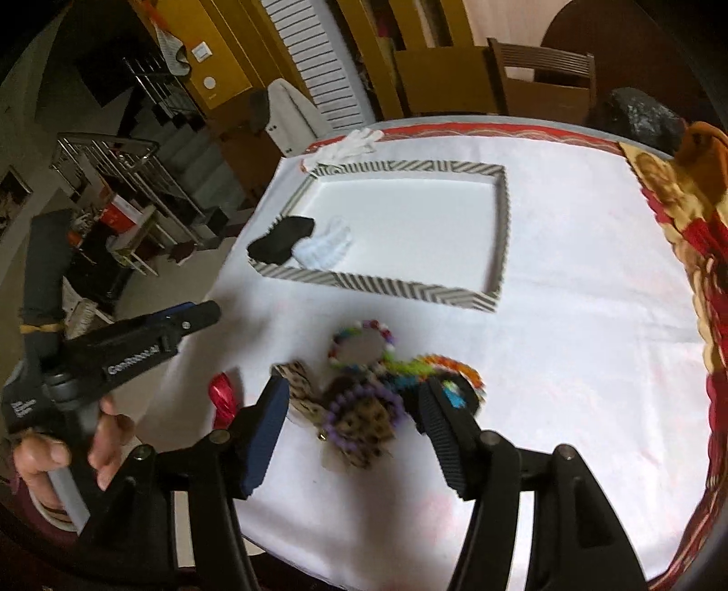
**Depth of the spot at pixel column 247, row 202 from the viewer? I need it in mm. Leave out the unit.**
2224

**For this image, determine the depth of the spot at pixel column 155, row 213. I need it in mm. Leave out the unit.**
1938

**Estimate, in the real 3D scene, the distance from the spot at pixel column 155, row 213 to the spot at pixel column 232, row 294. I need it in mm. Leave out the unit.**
2350

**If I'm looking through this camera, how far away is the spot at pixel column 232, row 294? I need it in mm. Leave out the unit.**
414

